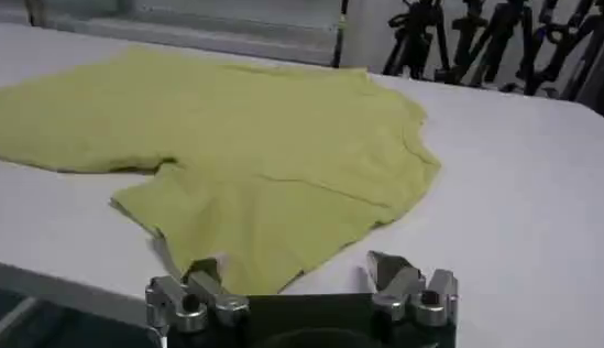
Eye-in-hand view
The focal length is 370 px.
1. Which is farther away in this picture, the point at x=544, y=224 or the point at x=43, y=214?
The point at x=544, y=224 is more distant.
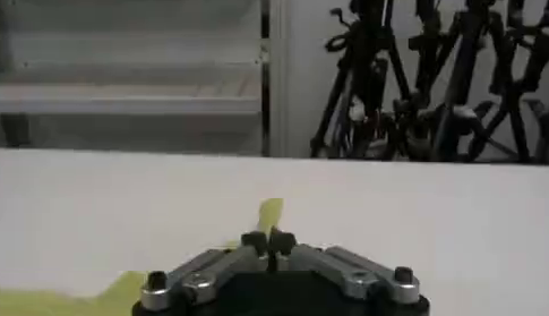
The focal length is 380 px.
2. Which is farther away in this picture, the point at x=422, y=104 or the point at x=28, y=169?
The point at x=422, y=104 is more distant.
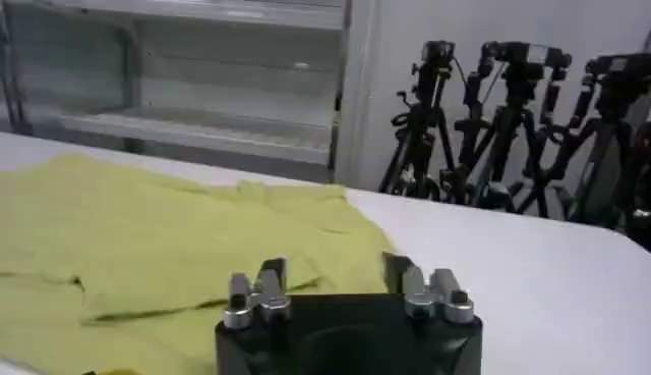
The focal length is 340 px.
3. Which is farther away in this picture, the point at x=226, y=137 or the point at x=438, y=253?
The point at x=226, y=137 is more distant.
